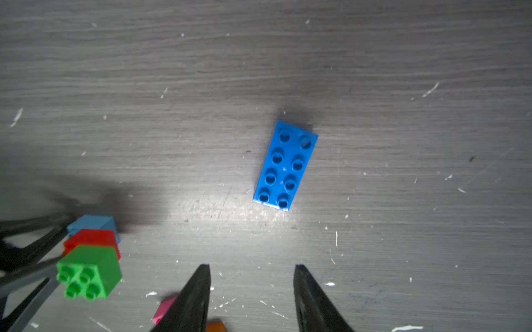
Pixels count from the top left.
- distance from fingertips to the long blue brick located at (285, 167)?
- Roughly 7.1 centimeters.
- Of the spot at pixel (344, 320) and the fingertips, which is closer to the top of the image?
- The fingertips.
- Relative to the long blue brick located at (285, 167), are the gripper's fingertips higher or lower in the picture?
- Lower.
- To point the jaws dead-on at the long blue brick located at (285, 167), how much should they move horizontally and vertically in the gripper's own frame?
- Right 1.9 centimeters, up 2.5 centimeters.
